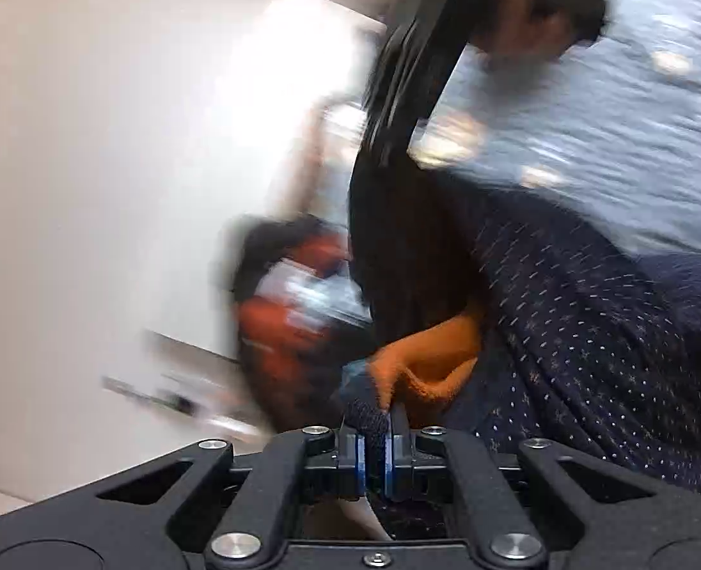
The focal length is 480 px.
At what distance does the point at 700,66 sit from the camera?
1.893 feet

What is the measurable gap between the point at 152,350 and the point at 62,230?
2.165ft

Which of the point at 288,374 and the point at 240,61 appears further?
the point at 240,61

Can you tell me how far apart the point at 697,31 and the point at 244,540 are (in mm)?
944

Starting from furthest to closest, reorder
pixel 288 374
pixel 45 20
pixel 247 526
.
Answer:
pixel 45 20 → pixel 288 374 → pixel 247 526

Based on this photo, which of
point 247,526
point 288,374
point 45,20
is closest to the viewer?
point 247,526

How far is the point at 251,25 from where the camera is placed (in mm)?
1897

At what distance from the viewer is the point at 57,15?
63.96 inches

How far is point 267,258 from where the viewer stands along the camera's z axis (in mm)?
1732

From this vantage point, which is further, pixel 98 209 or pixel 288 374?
pixel 98 209

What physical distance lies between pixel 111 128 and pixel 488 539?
84.48 inches

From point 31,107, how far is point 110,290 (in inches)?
35.81

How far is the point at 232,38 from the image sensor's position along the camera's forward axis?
74.26 inches

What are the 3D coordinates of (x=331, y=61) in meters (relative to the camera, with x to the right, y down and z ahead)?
(-0.094, -1.001, 2.001)

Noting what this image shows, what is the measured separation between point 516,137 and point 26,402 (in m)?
2.207

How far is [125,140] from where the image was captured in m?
1.825

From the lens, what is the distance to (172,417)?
80.04 inches

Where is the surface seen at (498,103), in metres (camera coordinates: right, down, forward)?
(0.366, -0.457, 1.110)

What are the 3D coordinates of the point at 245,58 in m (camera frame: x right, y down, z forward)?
(-0.467, -0.990, 1.914)

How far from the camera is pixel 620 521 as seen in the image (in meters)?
0.059

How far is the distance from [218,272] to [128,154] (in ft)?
2.126

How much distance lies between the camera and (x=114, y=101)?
1.784m
